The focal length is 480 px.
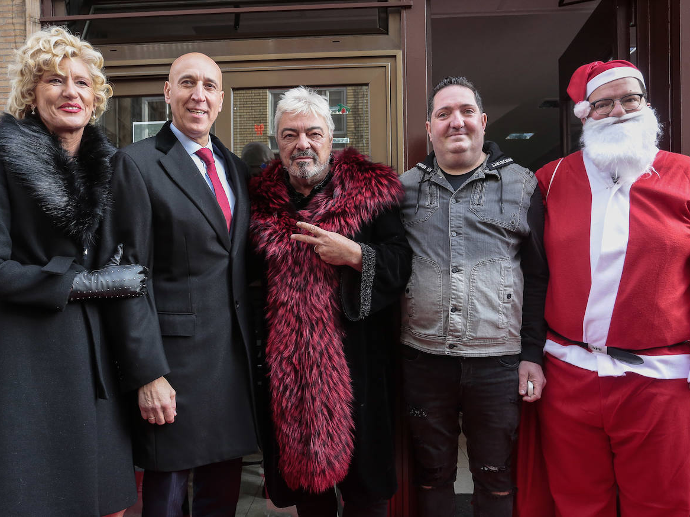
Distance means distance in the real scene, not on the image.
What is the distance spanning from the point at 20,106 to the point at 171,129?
56cm

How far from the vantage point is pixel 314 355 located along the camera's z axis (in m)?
2.07

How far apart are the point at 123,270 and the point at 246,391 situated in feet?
2.38

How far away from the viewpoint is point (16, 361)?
5.40 feet

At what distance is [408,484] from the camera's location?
305 centimetres

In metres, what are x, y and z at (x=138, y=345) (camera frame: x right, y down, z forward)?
(-0.76, 0.32, 1.78)

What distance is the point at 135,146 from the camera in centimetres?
204

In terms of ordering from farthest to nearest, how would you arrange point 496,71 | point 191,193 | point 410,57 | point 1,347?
1. point 496,71
2. point 410,57
3. point 191,193
4. point 1,347

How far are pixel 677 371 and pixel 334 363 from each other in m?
1.47

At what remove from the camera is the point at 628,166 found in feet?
7.01

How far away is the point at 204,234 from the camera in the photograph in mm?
1990

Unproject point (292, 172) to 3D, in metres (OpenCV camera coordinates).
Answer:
(-0.24, -0.39, 2.21)

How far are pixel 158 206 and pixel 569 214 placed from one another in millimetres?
1826

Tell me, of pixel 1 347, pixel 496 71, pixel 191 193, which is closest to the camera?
pixel 1 347

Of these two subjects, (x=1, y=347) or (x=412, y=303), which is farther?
(x=412, y=303)

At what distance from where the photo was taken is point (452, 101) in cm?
227

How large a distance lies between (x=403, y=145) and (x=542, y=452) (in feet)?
6.24

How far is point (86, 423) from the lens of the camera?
1.70 meters

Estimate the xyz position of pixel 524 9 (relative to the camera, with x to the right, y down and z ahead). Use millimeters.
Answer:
(1320, -1839, 3570)

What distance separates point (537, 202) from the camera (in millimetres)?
2336

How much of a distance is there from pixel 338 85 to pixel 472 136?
3.94 feet

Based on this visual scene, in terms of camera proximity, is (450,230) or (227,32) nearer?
(450,230)

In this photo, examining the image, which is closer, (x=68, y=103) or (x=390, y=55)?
(x=68, y=103)
